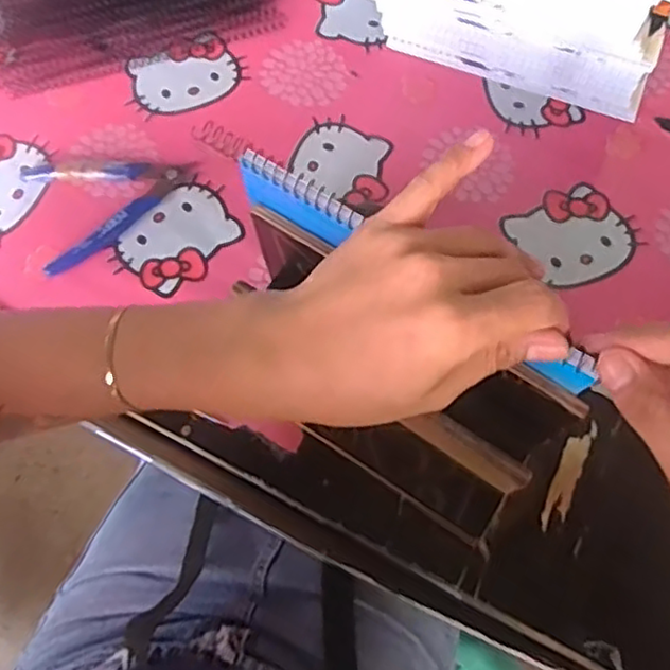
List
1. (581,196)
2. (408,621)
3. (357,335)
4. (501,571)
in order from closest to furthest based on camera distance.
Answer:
(357,335) → (501,571) → (581,196) → (408,621)

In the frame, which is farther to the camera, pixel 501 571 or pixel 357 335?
pixel 501 571

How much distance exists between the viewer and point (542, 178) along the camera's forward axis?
1.654 feet

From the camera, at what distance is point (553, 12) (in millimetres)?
452

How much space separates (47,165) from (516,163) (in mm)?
351

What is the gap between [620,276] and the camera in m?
0.48

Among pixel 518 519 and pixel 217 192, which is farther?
pixel 217 192

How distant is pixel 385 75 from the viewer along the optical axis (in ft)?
1.76

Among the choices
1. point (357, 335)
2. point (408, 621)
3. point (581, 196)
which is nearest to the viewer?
point (357, 335)

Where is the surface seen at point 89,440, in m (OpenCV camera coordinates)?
(-0.465, 0.193, 1.403)

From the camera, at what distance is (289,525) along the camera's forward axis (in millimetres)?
477

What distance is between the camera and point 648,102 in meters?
0.52

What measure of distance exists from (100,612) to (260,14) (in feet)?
1.62

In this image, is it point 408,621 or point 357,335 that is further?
point 408,621

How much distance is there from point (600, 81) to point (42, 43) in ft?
1.42

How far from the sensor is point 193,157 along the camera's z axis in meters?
0.52

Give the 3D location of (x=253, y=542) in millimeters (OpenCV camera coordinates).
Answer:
(-68, 172, 636)

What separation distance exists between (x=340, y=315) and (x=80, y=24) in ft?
1.33

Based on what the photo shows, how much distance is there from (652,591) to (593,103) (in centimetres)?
33.1

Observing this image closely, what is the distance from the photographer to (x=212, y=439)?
0.47m

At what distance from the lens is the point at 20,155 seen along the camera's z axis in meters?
0.53

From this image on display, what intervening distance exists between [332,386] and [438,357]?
45 mm

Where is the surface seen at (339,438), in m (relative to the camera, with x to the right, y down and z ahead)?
(0.003, 0.062, 0.456)
